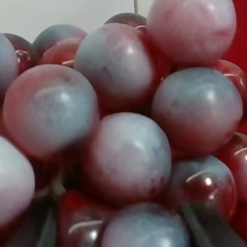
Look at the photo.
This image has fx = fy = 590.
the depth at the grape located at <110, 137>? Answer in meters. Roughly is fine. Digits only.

0.11

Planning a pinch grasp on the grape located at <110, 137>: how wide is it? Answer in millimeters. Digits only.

16

